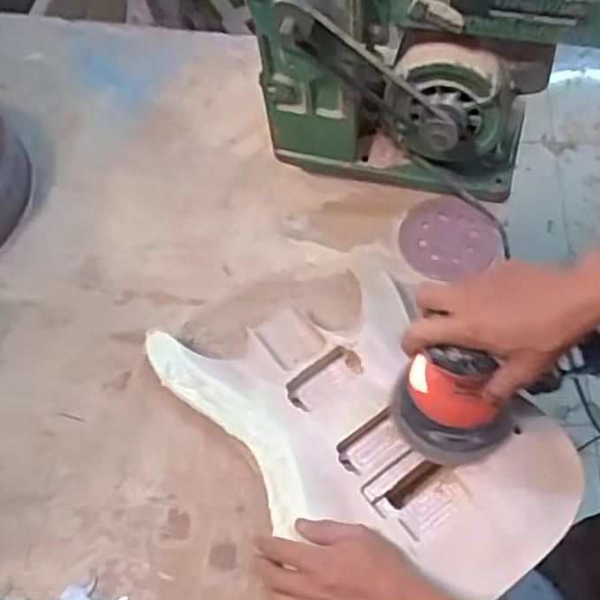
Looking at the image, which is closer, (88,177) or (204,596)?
(204,596)

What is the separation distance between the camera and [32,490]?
0.73 meters

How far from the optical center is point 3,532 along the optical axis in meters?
0.71

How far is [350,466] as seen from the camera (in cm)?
67.4

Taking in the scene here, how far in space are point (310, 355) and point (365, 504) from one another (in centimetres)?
17.9

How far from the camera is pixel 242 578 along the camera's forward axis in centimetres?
65.8

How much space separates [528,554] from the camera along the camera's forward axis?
1.971ft

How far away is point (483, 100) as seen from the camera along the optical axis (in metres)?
0.77

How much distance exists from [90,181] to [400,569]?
64.3 cm

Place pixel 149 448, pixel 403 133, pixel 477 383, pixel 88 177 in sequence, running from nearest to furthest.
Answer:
pixel 477 383, pixel 149 448, pixel 403 133, pixel 88 177

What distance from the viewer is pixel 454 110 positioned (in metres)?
0.78

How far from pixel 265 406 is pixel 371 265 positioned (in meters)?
0.24

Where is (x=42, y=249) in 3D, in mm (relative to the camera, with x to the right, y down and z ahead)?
(-311, -58, 883)

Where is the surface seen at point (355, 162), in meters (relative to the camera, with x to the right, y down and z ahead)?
(0.072, -0.171, 0.892)

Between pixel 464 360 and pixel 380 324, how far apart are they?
198 millimetres

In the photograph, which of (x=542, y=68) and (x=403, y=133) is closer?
(x=542, y=68)

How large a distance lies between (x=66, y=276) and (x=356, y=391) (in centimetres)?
39.6

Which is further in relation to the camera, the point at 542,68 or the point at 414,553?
the point at 542,68

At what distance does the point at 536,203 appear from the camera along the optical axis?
5.843 feet

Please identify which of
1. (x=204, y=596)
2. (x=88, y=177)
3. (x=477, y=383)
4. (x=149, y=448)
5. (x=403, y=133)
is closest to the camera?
(x=477, y=383)

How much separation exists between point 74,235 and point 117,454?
0.30 metres

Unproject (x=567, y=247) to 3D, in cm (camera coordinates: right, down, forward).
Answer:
(68.1, -13.2, 171.2)

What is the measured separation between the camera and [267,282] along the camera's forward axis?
0.83m
